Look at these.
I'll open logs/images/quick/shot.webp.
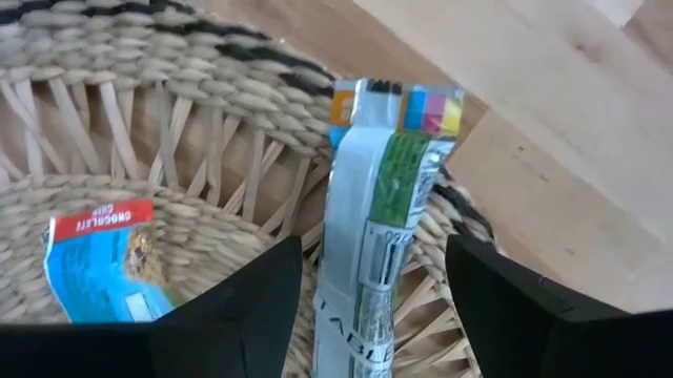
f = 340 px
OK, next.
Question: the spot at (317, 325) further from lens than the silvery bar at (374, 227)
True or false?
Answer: True.

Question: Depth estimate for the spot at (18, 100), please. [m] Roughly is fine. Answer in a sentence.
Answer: From the viewpoint of this photo, the spot at (18, 100) is 0.12 m away.

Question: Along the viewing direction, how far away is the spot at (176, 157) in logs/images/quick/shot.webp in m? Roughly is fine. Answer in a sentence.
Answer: The spot at (176, 157) in logs/images/quick/shot.webp sits 0.12 m from the camera.

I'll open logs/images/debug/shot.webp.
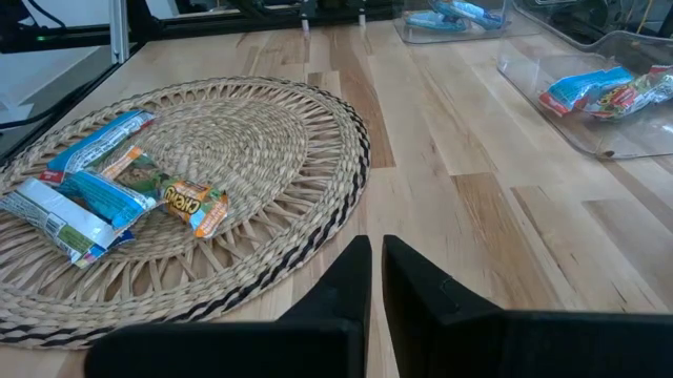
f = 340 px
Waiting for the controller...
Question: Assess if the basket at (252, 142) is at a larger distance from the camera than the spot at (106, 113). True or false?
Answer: False.

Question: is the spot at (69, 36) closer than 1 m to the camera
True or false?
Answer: True.

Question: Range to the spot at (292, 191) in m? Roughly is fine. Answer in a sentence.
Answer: Looking through the camera, the spot at (292, 191) is about 0.29 m away.

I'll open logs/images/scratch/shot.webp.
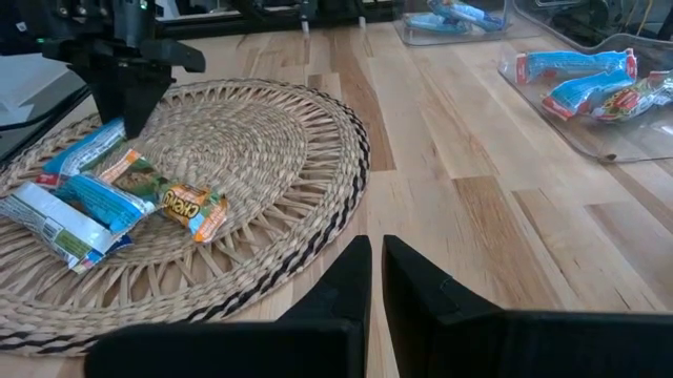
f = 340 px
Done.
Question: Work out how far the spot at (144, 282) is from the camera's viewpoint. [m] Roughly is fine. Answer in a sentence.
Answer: The distance from the camera to the spot at (144, 282) is 0.23 m.

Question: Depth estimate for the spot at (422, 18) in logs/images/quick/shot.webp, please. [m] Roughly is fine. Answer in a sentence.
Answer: The spot at (422, 18) in logs/images/quick/shot.webp is at a depth of 0.11 m.

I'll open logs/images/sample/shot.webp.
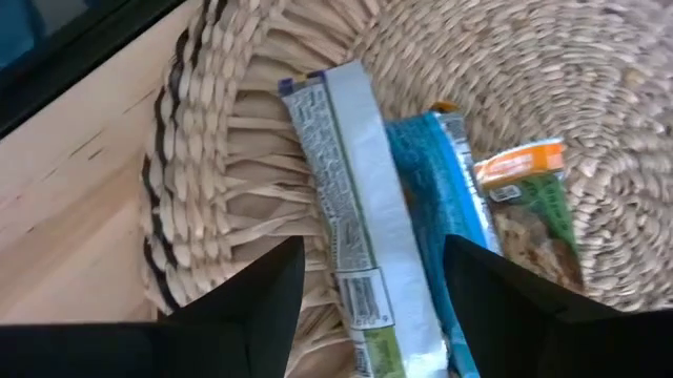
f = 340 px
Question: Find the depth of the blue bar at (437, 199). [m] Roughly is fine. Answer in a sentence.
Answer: The blue bar at (437, 199) sits 0.12 m from the camera.

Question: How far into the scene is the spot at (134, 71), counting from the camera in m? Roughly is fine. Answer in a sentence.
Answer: Relative to the camera, the spot at (134, 71) sits at a depth of 0.14 m.

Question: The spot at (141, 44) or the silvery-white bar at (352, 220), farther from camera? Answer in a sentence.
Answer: From the camera's viewpoint, the farther of the spot at (141, 44) and the silvery-white bar at (352, 220) is the spot at (141, 44).

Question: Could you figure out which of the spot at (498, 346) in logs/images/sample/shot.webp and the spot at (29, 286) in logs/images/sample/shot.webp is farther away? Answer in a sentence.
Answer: Depth comparison of the spot at (498, 346) in logs/images/sample/shot.webp and the spot at (29, 286) in logs/images/sample/shot.webp: the farther is the spot at (29, 286) in logs/images/sample/shot.webp.

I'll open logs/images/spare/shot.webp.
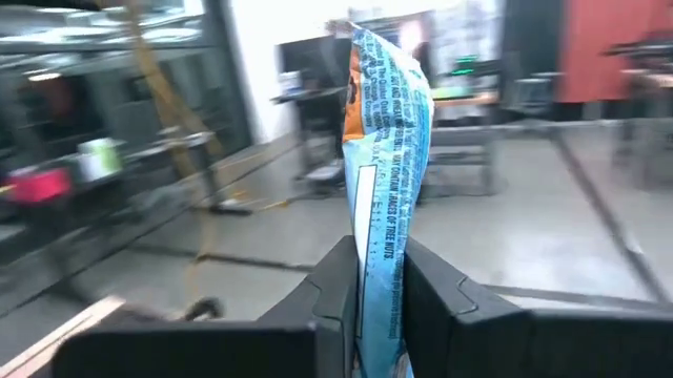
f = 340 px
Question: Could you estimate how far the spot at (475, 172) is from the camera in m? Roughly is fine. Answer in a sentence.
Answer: The spot at (475, 172) appears at a camera distance of 3.46 m.

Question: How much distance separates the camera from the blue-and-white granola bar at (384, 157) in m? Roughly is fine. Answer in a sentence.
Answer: The distance from the camera to the blue-and-white granola bar at (384, 157) is 0.09 m.

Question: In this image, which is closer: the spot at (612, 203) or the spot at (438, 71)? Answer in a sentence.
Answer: In this photo, of the spot at (612, 203) and the spot at (438, 71), the one closer to the camera is the spot at (612, 203).

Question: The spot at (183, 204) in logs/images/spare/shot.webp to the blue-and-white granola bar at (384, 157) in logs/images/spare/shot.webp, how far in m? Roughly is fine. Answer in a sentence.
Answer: The Euclidean distance from the spot at (183, 204) in logs/images/spare/shot.webp to the blue-and-white granola bar at (384, 157) in logs/images/spare/shot.webp measures 4.10 m.

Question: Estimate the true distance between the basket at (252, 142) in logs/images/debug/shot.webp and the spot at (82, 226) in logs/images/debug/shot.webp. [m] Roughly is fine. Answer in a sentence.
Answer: The distance from the basket at (252, 142) in logs/images/debug/shot.webp to the spot at (82, 226) in logs/images/debug/shot.webp is 0.16 m.

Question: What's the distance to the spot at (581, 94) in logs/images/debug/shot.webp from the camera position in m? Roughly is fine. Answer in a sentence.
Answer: The spot at (581, 94) in logs/images/debug/shot.webp lies at roughly 0.34 m from the camera.

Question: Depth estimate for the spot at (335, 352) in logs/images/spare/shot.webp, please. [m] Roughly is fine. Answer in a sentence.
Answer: Relative to the camera, the spot at (335, 352) in logs/images/spare/shot.webp sits at a depth of 0.05 m.

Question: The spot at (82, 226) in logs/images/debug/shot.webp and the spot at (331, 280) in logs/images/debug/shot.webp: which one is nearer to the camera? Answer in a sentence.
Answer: From the camera's viewpoint, the closer of the spot at (82, 226) in logs/images/debug/shot.webp and the spot at (331, 280) in logs/images/debug/shot.webp is the spot at (331, 280) in logs/images/debug/shot.webp.

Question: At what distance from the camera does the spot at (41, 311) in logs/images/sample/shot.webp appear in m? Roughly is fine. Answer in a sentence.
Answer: The range from the camera to the spot at (41, 311) in logs/images/sample/shot.webp is 0.12 m.

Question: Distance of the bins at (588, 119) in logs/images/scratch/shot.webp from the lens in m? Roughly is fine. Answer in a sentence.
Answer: The bins at (588, 119) in logs/images/scratch/shot.webp has a depth from the camera of 0.34 m.

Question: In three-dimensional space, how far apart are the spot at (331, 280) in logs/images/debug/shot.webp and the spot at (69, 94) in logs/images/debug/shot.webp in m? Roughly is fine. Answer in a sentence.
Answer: The distance separating the spot at (331, 280) in logs/images/debug/shot.webp and the spot at (69, 94) in logs/images/debug/shot.webp is roughly 0.59 m.

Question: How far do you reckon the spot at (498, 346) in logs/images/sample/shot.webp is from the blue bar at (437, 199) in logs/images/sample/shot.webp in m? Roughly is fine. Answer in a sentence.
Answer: The distance of the spot at (498, 346) in logs/images/sample/shot.webp from the blue bar at (437, 199) in logs/images/sample/shot.webp is about 0.06 m.

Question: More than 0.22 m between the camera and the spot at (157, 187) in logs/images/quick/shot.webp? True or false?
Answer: False.

